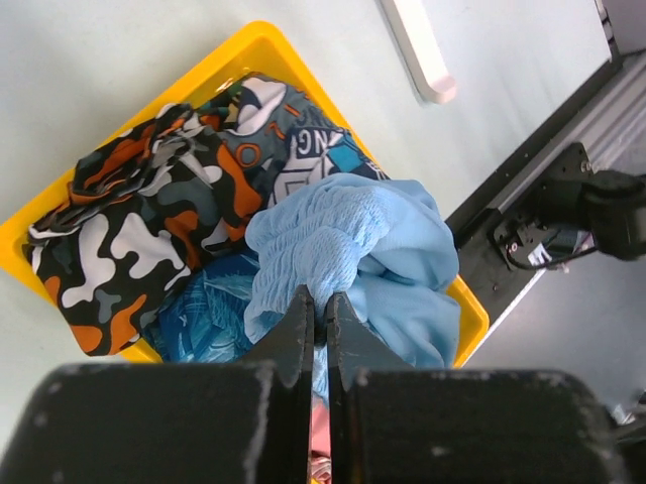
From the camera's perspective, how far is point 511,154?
49.9 cm

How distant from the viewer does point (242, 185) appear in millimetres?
281

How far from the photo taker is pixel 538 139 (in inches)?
20.39

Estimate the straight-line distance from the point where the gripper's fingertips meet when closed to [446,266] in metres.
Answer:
0.086

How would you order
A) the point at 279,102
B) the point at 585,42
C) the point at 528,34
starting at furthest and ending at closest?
the point at 585,42, the point at 528,34, the point at 279,102

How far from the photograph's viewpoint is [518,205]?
502 mm

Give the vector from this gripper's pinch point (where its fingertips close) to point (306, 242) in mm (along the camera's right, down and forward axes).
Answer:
(-6, -19, 3)

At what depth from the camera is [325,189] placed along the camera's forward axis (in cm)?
17.3

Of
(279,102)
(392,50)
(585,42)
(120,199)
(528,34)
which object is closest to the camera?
(120,199)

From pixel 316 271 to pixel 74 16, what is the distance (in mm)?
299

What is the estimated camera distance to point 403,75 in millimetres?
414

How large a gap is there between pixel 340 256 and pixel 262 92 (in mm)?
187

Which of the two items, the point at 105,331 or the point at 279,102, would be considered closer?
the point at 105,331

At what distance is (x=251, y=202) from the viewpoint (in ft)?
0.947

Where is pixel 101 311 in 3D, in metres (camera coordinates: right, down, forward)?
(-0.140, 0.041, 0.243)

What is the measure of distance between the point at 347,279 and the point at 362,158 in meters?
0.184

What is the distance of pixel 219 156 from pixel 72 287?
0.410 feet

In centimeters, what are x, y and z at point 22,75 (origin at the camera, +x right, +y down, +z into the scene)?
(-21.9, -12.3, 28.2)

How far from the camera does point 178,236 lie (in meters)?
0.275

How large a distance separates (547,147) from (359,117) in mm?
290

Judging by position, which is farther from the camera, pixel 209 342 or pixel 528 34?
pixel 528 34

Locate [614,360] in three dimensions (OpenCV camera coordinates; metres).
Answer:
(0.480, 0.193, 0.651)

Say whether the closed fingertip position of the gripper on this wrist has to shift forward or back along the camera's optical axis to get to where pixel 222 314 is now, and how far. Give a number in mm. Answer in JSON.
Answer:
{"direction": "forward", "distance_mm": 130}

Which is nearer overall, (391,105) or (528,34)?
(391,105)

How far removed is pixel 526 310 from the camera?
1.775 ft

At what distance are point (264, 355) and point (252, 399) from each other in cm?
4.8

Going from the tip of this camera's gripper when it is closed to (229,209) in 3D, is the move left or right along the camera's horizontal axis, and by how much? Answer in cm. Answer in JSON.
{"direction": "left", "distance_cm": 6.7}
